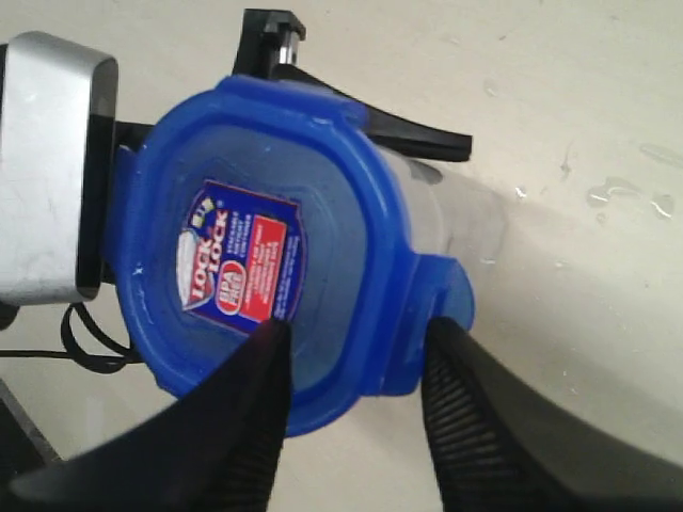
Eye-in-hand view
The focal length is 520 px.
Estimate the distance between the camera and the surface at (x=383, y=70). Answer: About 28.3 cm from the camera.
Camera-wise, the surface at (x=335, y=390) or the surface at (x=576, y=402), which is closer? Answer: The surface at (x=335, y=390) is the nearer one.
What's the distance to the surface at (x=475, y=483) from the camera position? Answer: I'd say 8.0 cm.
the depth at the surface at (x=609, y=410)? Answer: 22.6 cm from the camera.
